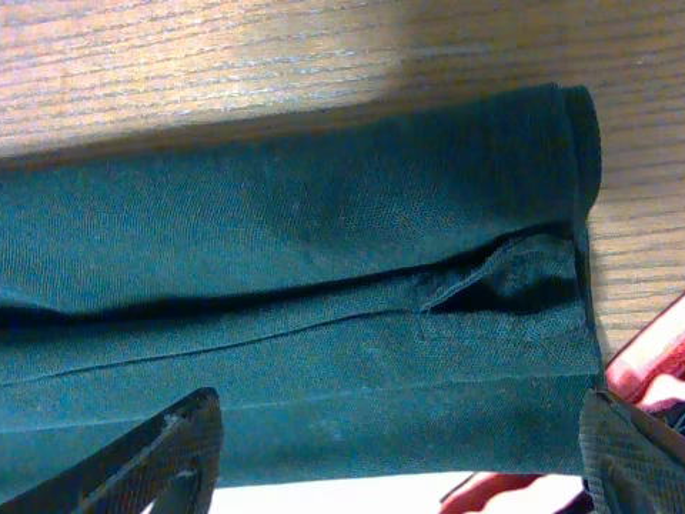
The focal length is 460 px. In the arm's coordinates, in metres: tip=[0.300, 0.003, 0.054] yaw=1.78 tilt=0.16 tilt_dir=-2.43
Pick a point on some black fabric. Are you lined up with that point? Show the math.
Black fabric: pixel (337, 276)
Spot straight below the gripper: (412, 309)
Offset right in the picture ≈ -0.025 m
Offset up in the picture ≈ 0.010 m
Picture right, in the arm's axes = (cos(yaw), sin(yaw)) = (cos(1.78), sin(1.78)) = (-0.208, 0.978)
Picture up, in the arm's axes = (-sin(yaw), cos(yaw)) = (-0.978, -0.208)
Move = offset right × picture right + offset up × picture up = -0.025 × (-0.208, 0.978) + 0.010 × (-0.978, -0.208) = (-0.005, -0.027) m
Target = tip + move = (0.300, 0.003) + (-0.005, -0.027) = (0.295, -0.024) m
Distance to move = √((-0.005)² + (-0.027)²) = 0.027 m
Lined up (within 0.02 m)? 0.027 ≥ 0.02, so no
